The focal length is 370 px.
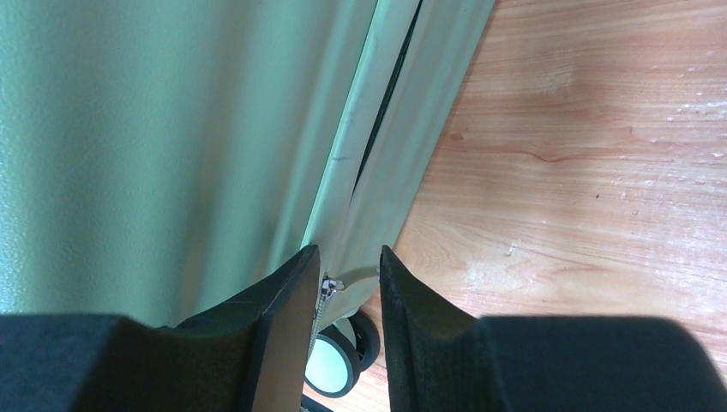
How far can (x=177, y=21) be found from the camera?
110 millimetres

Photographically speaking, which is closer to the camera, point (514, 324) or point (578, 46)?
point (514, 324)

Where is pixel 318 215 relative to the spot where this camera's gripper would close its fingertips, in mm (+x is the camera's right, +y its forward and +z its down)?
(-13, 20, -14)

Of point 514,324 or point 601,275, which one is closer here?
point 514,324

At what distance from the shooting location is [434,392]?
52 millimetres

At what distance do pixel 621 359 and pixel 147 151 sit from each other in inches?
5.06

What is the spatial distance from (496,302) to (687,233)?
0.11 meters

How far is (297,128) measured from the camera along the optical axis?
0.15m

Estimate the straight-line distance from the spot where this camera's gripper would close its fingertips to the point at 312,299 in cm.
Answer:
2.5

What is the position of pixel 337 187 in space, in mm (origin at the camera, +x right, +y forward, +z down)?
(-11, 172, -8)

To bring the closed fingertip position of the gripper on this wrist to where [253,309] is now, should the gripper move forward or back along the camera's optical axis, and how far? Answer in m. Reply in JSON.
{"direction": "back", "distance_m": 0.068}

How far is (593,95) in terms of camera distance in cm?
20.2

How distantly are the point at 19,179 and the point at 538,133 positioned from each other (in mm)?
236

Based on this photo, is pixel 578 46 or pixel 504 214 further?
pixel 504 214

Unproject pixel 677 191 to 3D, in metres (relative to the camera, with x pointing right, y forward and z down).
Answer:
(0.161, 0.185, -0.006)

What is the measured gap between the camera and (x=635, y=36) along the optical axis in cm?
18.9

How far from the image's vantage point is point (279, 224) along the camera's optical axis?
0.16 m

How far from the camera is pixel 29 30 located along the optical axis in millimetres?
86

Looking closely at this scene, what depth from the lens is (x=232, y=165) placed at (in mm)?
138

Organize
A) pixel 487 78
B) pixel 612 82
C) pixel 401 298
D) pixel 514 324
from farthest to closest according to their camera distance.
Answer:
pixel 487 78, pixel 612 82, pixel 401 298, pixel 514 324

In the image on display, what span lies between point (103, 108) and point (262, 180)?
0.06 metres

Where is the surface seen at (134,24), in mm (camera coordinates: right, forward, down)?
(-65, 104, -51)

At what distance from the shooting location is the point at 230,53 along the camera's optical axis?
0.401ft

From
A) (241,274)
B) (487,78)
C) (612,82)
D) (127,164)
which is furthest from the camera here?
(487,78)

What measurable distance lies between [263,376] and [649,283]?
0.21 m

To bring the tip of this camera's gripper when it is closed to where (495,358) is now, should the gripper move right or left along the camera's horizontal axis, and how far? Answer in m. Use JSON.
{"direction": "right", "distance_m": 0.017}

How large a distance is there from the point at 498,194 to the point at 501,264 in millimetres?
46
